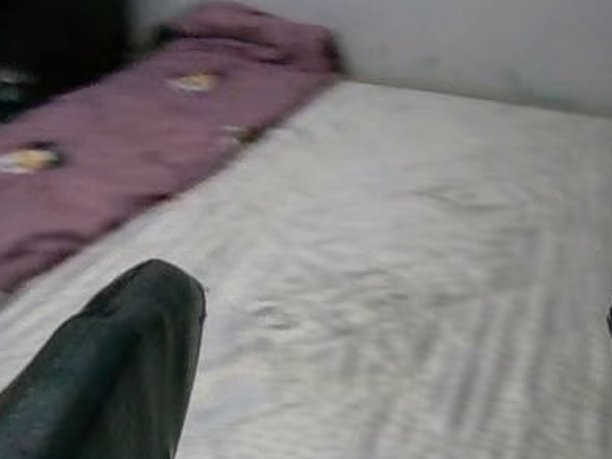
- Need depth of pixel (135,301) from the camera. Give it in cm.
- Close to 8.4 cm.
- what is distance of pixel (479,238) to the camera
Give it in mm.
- Around 858 mm.
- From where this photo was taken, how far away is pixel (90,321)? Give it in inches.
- I'd estimate 3.1 in.
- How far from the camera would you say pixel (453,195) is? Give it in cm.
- Estimated at 97.3 cm.
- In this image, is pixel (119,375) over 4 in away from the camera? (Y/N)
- N
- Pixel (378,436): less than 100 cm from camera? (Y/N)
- Y
